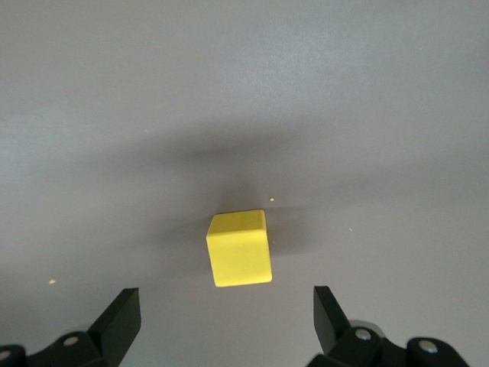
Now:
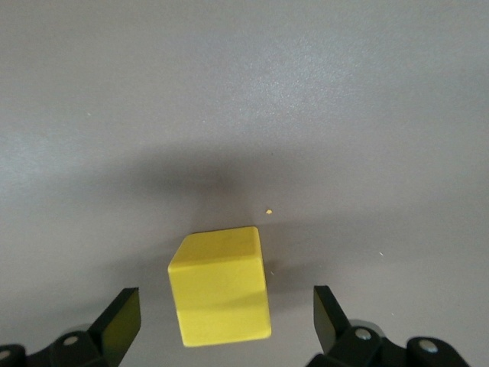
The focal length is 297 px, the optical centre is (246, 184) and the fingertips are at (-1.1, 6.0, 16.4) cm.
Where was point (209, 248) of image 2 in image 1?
[231, 224]
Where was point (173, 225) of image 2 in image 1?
[202, 204]
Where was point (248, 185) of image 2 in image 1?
[256, 175]
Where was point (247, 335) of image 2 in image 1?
[257, 279]
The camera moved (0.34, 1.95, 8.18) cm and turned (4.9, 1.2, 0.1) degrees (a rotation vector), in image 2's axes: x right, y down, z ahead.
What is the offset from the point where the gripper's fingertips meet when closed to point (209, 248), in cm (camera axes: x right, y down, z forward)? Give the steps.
Match in image 1: (231, 224)
Lens distortion: small
Corrected for the turn = (231, 224) rotated by (-4.9, -1.2, -0.1) degrees = (225, 250)
Parallax in x = 225 - 209 = 16 px
Pixels from centre = 225 - 246 = -21 px
Depth = (focal length * move right - pixels from centre * move ahead) / parallax = (297 * 0.34 - (-21) * 8.18) / 16 = (100.98 - (-171.78)) / 16 = 272.76 / 16 = 17.0 cm
Right of the camera = (x - centre x) * depth / focal length = (209 - 246) * 17.0 / 297 = -2.1 cm
Down from the camera = (y - centre y) * depth / focal length = (248 - 184) * 17.0 / 297 = 3.7 cm
From the fingertips = (right, down, depth) - fingertips = (-2.1, 3.7, 17.0) - (-1.1, 6.0, 16.4) = (-1.0, -2.3, 0.6) cm
Would closing now pinch that exact spot? no
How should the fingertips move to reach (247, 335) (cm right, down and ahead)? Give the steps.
Match in image 1: (257, 279)
Lens distortion: small
Corrected for the turn = (257, 279) rotated by (-4.9, -1.2, -0.1) degrees = (251, 308)
Parallax in y = 308 - 335 = -27 px
Pixels from centre = 308 - 184 = 124 px
Depth = (focal length * move down - pixels from centre * move ahead) / parallax = (297 * 1.95 - 124 * 8.18) / (-27) = (579.15 - 1014.32) / (-27) = -435.17 / (-27) = 16.1 cm
Right of the camera = (x - centre x) * depth / focal length = (247 - 246) * 16.1 / 297 = 0.1 cm
Down from the camera = (y - centre y) * depth / focal length = (335 - 184) * 16.1 / 297 = 8.2 cm
From the fingertips = (right, down, depth) - fingertips = (0.1, 8.2, 16.1) - (-1.1, 6.0, 16.4) = (1.2, 2.2, -0.3) cm
Would closing now pinch that exact spot? no
